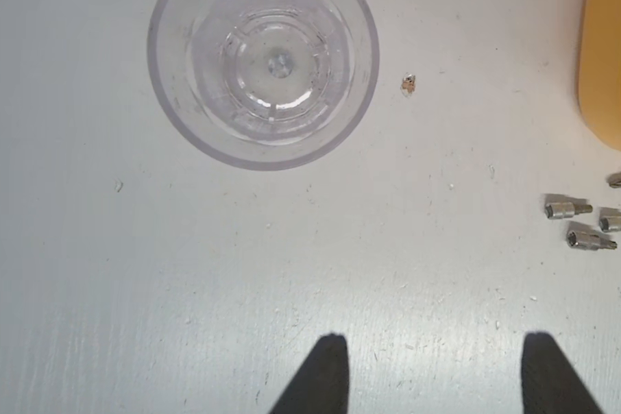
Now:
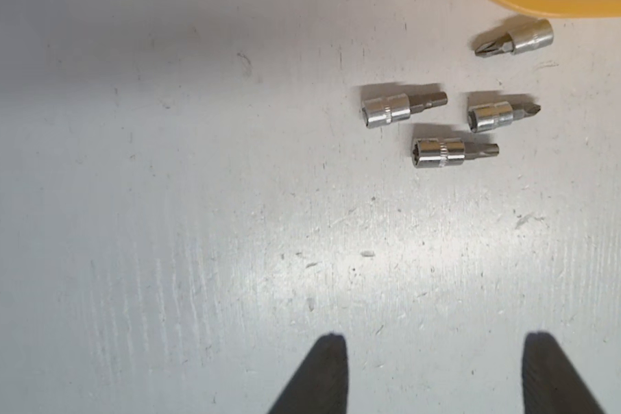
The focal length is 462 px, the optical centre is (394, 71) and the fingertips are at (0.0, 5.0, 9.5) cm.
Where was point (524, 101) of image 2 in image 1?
out of view
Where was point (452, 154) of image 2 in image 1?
[592, 243]
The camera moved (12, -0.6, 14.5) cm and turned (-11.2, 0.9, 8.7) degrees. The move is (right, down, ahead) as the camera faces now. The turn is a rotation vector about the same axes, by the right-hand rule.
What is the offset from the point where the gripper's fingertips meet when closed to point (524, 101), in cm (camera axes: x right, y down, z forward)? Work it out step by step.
Same point in image 1: out of view, so can't triangulate
Estimated depth ≈ 20.9 cm
Right of the camera = (x − centre x) × depth / focal length = (524 − 394) × 20.9 / 462 = 5.9 cm
Down from the camera = (y − centre y) × depth / focal length = (101 − 71) × 20.9 / 462 = 1.4 cm
From the fingertips = (right, down, depth) − fingertips = (5.9, 1.4, 20.9) − (0.0, 5.0, 9.5) = (5.9, -3.6, 11.4) cm
Would the fingertips close on that exact spot? no
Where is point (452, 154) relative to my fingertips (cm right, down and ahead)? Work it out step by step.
Same point in image 1: (592, 243)
Lens distortion: small
Corrected for the turn = (592, 243) rotated by (11.2, -0.9, -8.7) degrees = (591, 116)
Shift in x = 591 − 452 = 139 px
Pixels from centre = 591 − 394 = 197 px
Depth = (focal length × move right − pixels from centre × move ahead) / shift = (462 × 12 − 197 × 14.5) / 139 = (5544 − 2856.5) / 139 = 2687.5 / 139 = 19.3 cm
Right of the camera ≈ 2.4 cm
Down from the camera ≈ 3.3 cm
From the fingertips = (right, down, depth) − fingertips = (2.4, 3.3, 19.3) − (0.0, 5.0, 9.5) = (2.4, -1.7, 9.8) cm
Would the fingertips close on that exact spot? no
